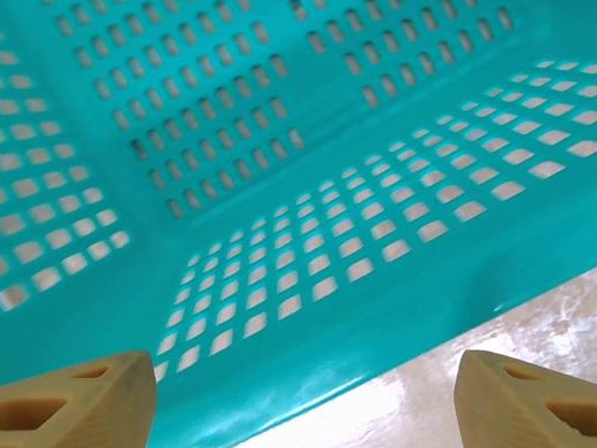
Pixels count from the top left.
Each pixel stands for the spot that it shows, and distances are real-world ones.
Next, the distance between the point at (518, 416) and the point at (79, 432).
~6.6 centimetres

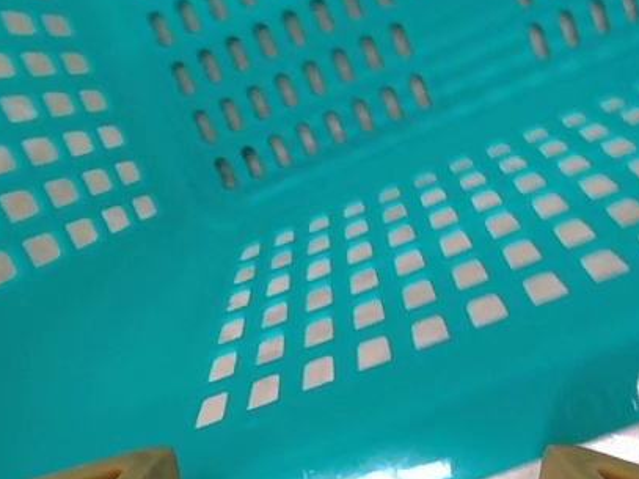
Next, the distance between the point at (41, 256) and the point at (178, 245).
~4.8 centimetres

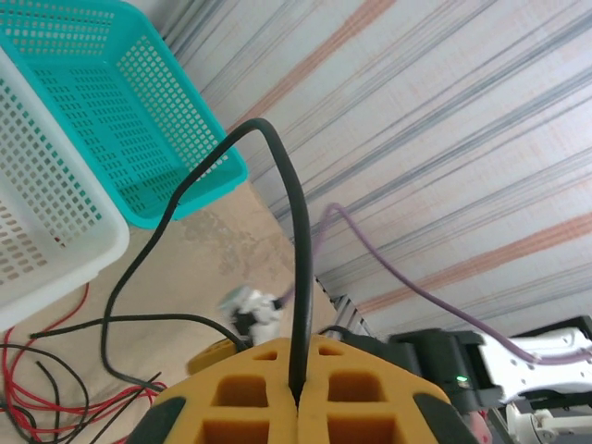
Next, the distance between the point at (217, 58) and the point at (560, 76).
~64.8 centimetres

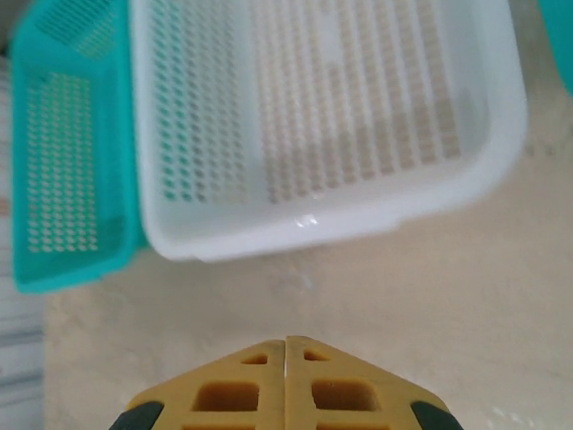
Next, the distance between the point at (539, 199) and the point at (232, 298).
~27.4 centimetres

